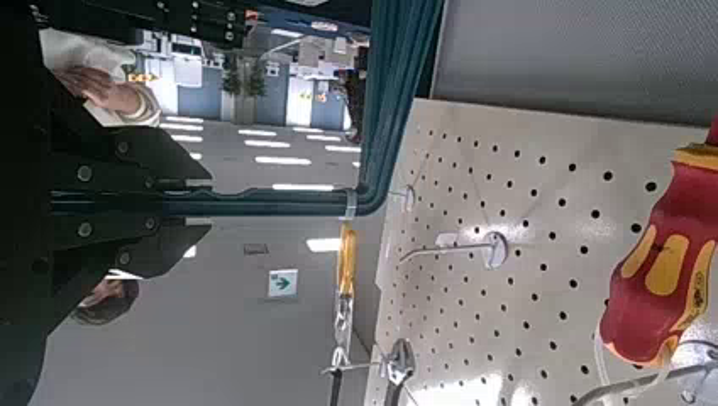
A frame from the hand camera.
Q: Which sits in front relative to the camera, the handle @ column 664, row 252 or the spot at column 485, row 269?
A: The handle @ column 664, row 252 is in front.
